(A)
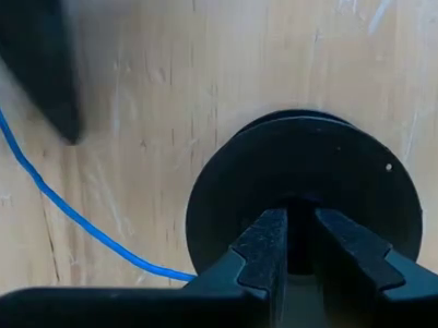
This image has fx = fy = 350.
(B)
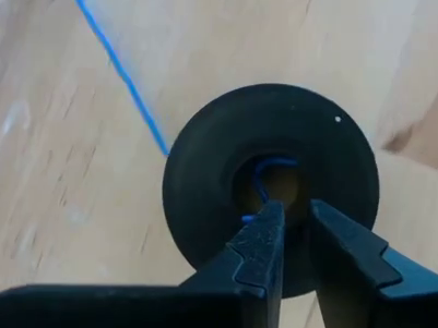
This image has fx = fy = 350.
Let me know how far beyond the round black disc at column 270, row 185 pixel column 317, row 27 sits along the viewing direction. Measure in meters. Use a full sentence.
The offset in depth of pixel column 317, row 27 relative to the round black disc at column 270, row 185 is 0.021 meters.

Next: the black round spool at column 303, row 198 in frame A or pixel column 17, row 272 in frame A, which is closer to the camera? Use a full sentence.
Of the black round spool at column 303, row 198 in frame A and pixel column 17, row 272 in frame A, the camera is closer to the black round spool at column 303, row 198 in frame A.

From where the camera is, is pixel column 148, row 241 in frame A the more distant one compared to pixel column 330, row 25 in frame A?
Yes.

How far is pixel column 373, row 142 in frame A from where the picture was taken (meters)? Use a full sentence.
Pixel column 373, row 142 in frame A sits 0.100 meters from the camera.

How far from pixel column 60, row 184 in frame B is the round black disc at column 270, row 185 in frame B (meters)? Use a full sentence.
The Euclidean distance from the round black disc at column 270, row 185 in frame B to pixel column 60, row 184 in frame B measures 0.089 meters.

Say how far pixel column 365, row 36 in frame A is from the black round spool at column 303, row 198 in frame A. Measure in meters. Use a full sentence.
The distance of pixel column 365, row 36 in frame A from the black round spool at column 303, row 198 in frame A is about 0.063 meters.

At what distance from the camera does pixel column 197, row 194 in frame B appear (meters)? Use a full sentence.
The picture puts pixel column 197, row 194 in frame B at a depth of 0.117 meters.

